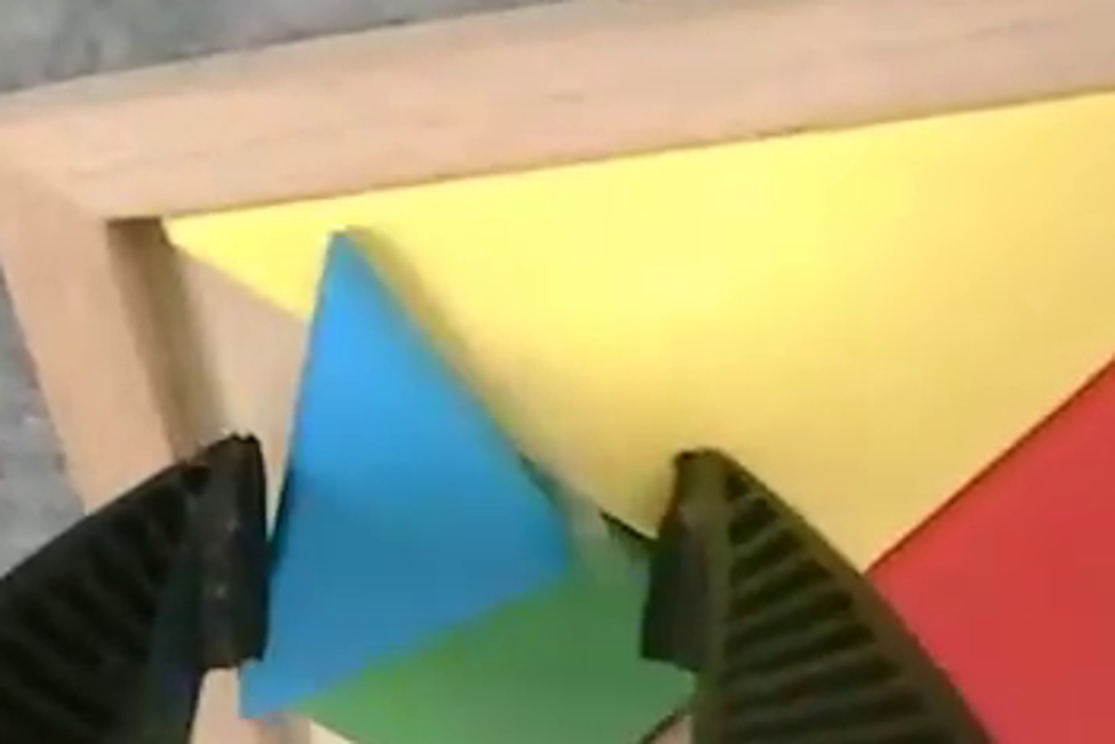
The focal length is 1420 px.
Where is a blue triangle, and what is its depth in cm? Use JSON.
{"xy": [378, 489], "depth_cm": 11.9}
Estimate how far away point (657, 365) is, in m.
0.120
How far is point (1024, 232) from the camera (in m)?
0.113
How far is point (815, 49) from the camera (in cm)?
10.7
